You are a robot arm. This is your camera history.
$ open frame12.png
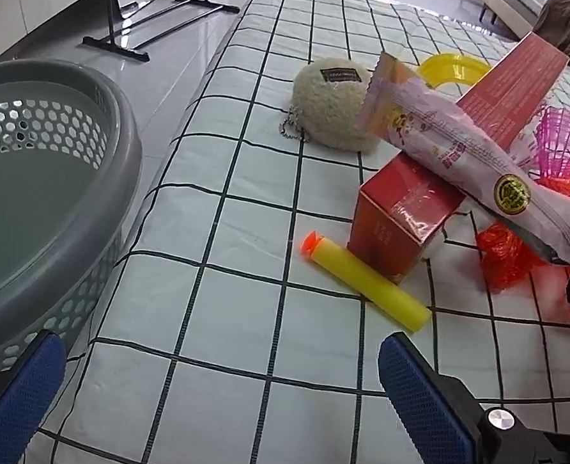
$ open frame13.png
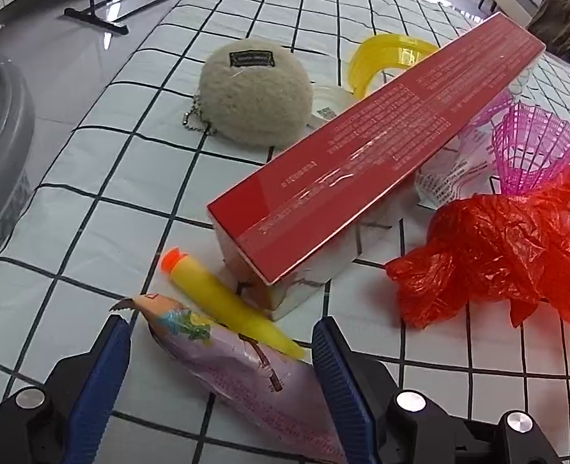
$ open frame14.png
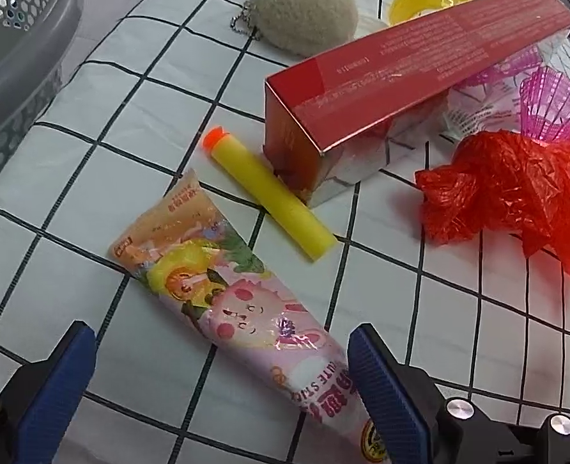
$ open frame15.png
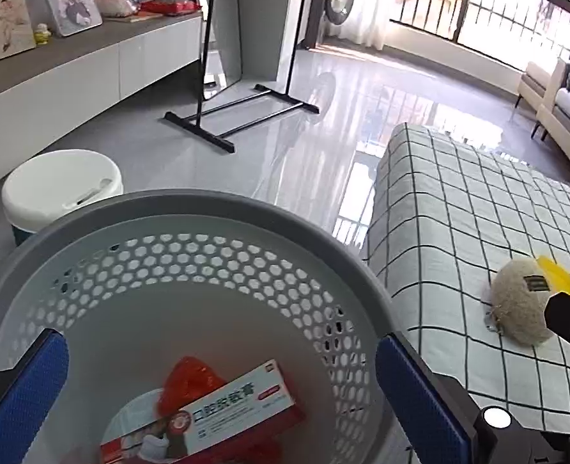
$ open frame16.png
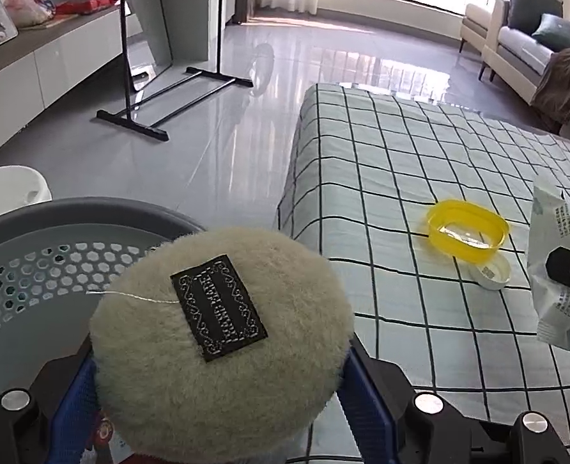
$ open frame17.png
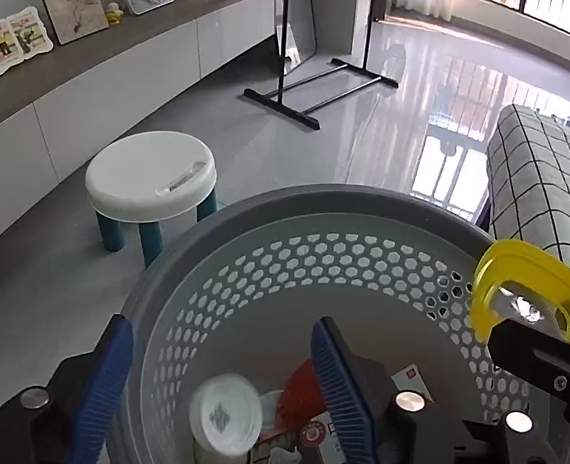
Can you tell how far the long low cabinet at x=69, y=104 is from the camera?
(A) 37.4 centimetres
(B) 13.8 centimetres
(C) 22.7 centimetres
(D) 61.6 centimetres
(D)
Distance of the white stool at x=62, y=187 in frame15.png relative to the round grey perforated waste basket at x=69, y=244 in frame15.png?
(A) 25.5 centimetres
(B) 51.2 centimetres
(B)
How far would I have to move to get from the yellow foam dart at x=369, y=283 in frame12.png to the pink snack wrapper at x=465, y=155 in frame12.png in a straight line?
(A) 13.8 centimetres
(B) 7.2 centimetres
(B)
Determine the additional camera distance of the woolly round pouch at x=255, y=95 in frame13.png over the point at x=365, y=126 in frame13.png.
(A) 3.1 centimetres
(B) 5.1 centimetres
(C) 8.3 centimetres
(B)
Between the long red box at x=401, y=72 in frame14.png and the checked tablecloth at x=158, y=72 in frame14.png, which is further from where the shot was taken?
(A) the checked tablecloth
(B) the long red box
(A)
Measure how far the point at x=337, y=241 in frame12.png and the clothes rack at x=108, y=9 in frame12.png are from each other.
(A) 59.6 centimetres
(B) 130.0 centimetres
(B)
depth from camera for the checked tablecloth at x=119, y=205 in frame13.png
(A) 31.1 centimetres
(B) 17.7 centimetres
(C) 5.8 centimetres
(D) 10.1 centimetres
(B)
